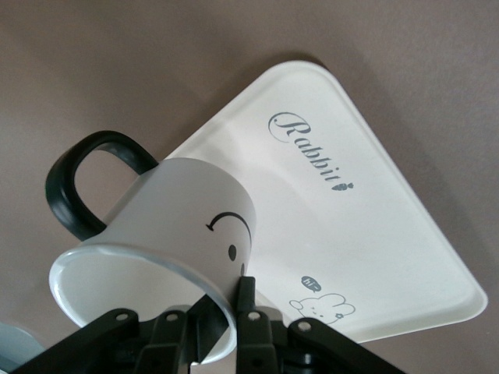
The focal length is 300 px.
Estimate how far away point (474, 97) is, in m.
0.193
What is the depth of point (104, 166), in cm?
28.8
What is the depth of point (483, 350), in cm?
33.2
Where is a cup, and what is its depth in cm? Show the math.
Position in the image: (174, 245)
Endpoints: (56, 216), (244, 272)
Apparent size = √((244 − 56)² + (272 − 216)²) = 196 px
Real size ≈ 8.9 cm
Depth = focal length × real size ÷ apparent size = 300 × 8.9 ÷ 196 = 13.6 cm
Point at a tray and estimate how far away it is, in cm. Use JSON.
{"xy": [351, 253], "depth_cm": 28.8}
